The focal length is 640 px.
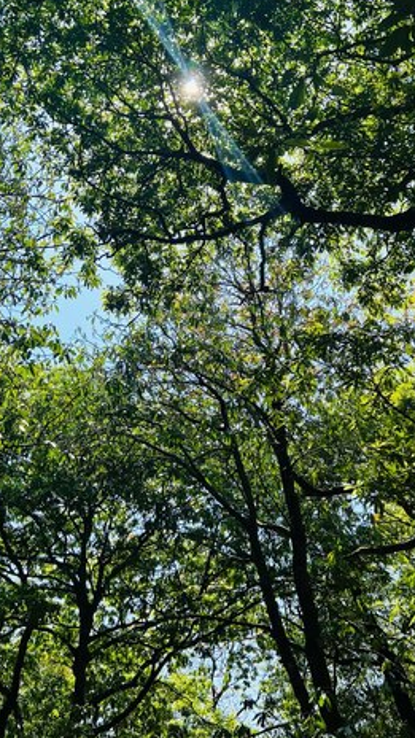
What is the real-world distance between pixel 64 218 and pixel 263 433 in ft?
14.9

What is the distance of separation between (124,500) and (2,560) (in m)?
3.29

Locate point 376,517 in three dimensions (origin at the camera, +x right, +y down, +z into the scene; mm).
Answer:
(2402, 2110, 9449)

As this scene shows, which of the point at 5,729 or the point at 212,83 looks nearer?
the point at 212,83

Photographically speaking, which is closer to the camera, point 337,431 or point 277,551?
point 337,431

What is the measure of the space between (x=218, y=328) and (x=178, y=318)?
0.70 m

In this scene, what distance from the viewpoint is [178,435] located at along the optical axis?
10299mm

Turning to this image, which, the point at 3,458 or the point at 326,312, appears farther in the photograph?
the point at 326,312

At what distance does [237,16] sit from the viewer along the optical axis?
7365 millimetres

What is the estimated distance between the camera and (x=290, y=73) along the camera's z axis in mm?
7860

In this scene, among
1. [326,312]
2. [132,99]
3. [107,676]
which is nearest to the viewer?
[132,99]

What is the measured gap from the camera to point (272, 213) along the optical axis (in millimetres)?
7331

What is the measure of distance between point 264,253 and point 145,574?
6290mm

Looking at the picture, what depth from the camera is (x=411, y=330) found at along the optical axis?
8262 mm

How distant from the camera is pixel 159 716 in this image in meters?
13.4

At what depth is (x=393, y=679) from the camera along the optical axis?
7.44m

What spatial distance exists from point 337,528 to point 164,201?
5.76 meters

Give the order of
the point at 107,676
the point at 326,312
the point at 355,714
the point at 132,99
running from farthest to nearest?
the point at 107,676, the point at 326,312, the point at 132,99, the point at 355,714

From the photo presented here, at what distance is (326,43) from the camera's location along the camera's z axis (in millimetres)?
7967

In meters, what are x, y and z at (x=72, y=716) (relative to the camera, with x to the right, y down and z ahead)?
(-2.09, 5.32, 10.15)

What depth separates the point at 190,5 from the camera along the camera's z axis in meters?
7.73

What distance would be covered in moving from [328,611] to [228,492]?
2927 mm

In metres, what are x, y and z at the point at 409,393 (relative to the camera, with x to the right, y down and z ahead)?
(2.25, 0.27, 7.31)
